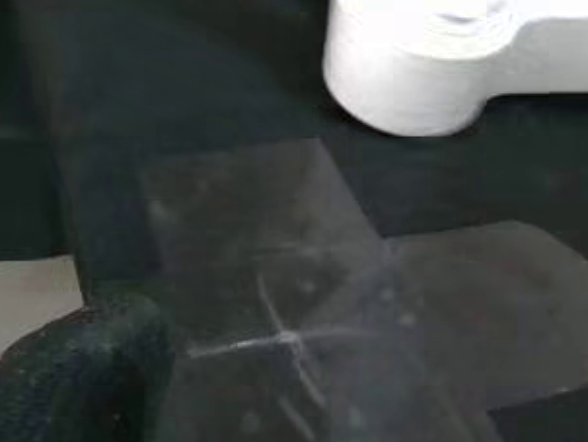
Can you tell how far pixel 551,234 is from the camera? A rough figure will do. 23cm
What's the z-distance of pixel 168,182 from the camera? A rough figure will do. 22cm
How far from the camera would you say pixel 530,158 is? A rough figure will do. 25cm
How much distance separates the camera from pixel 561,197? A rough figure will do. 24cm
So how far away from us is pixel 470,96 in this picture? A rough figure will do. 24cm
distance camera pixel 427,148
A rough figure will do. 25cm
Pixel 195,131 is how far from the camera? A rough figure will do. 24cm
